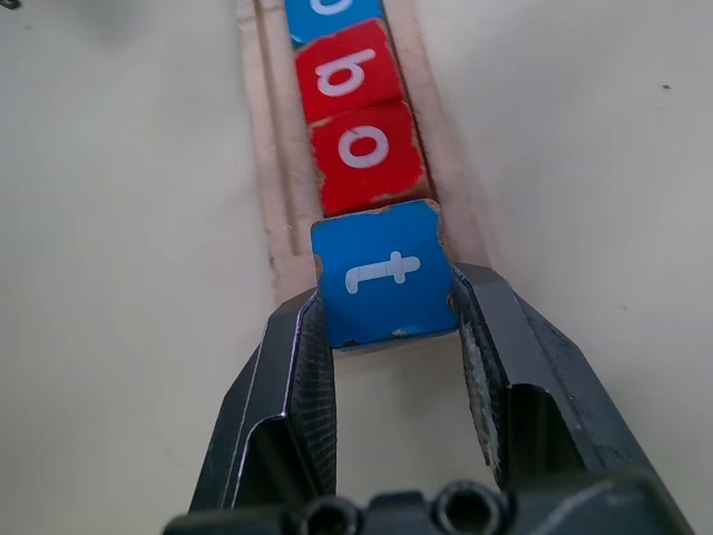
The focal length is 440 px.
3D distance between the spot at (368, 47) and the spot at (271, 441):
109 mm
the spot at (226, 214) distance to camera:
139 mm
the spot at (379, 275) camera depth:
99 mm
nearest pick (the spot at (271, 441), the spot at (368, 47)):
the spot at (271, 441)
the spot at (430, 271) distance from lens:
98 mm
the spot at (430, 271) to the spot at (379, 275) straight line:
11 mm
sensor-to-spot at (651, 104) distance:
121 mm
